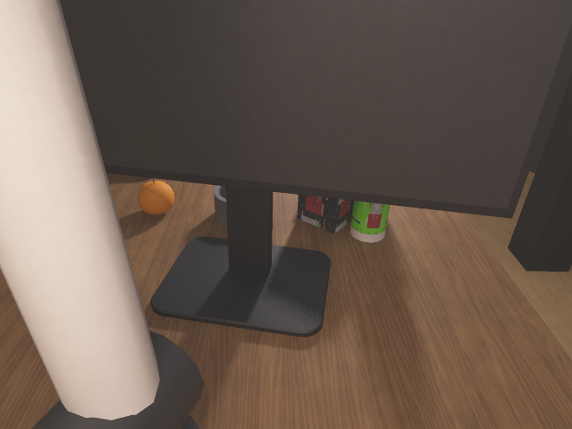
Q: Measure the straight-line distance from the point at 386,138 to the monitor near 316,118. Answer in millimeters. No need to be exact. Reply in plain English.
A: Best guess: 77 millimeters.
Q: Find the distance between the point at 517,9 and the point at 412,137. Answer in millimeters. No need to be exact. Reply in plain English.
A: 142 millimeters
Q: What depth would a depth sensor at the camera report for the monitor near 316,118 in millimeters? No need to be exact. Reply in plain English.
A: Looks like 452 millimeters.
Q: The point at 163,337 and the point at 386,138: how much farther off is the second one in millimeters? No need to be exact. Reply in plain English.
A: Estimated 121 millimeters.
Q: What's the depth to the point at 526,301 in millimeters? No need to be exact. Reply in plain English.
A: The depth is 577 millimeters.
Q: Say the depth of the point at 277,300. Answer in millimeters. No need to be exact. Reply in plain English.
A: Approximately 547 millimeters.
